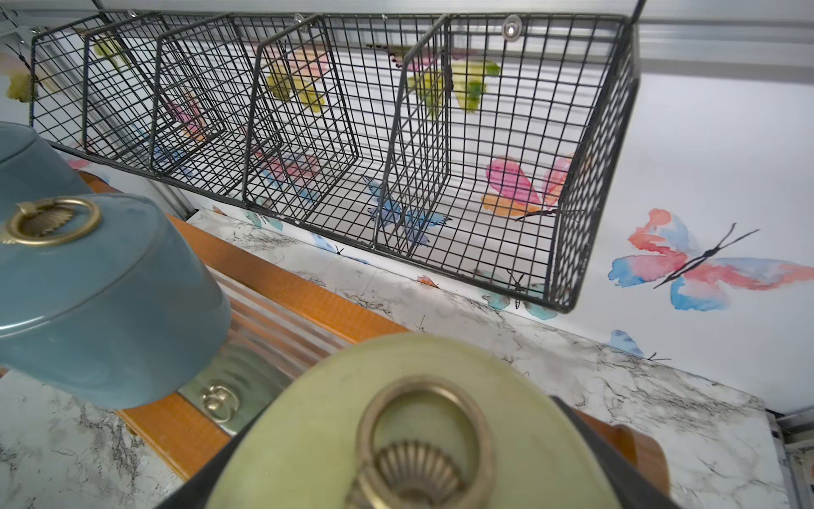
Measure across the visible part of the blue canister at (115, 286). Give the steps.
Physical size ≈ 9.5 cm
Endpoints: (115, 194), (115, 407)
Apparent size = 407 − 194 = 213 px
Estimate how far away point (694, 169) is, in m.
0.242
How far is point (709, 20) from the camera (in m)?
0.160
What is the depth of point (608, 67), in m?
0.187
